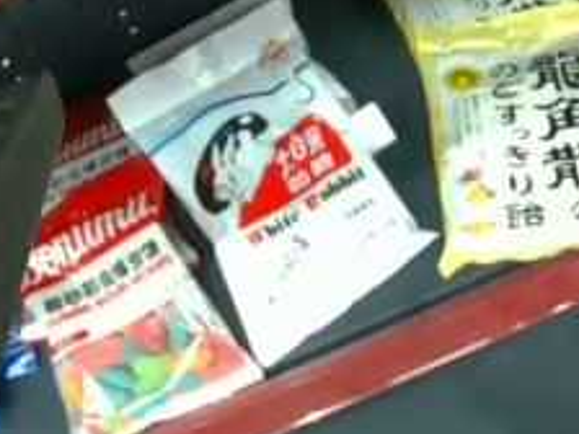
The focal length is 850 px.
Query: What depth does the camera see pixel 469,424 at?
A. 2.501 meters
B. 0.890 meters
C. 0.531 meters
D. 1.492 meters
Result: B. 0.890 meters
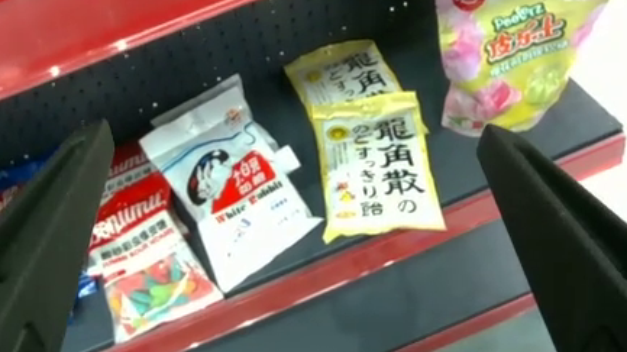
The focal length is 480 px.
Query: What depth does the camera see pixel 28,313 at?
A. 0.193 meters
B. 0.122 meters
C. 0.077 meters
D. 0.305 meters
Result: C. 0.077 meters
